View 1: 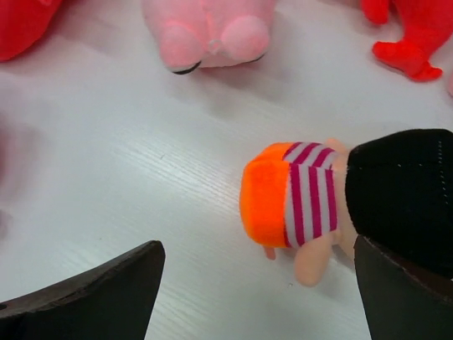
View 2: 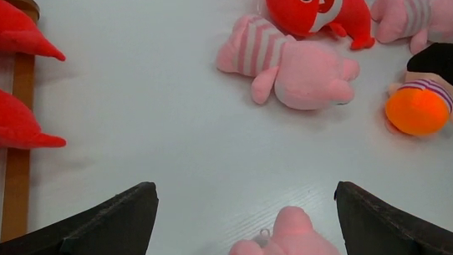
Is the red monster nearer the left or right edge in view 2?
right

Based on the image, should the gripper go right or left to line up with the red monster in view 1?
right

